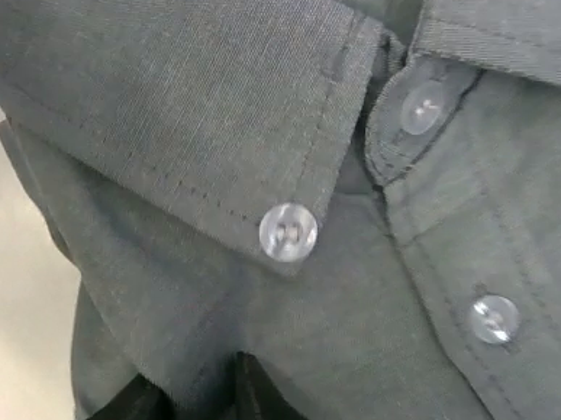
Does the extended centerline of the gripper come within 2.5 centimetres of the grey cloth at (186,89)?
No
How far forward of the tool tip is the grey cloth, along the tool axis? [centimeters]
Approximately 3.8 centimetres
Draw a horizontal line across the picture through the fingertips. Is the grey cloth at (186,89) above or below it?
Above
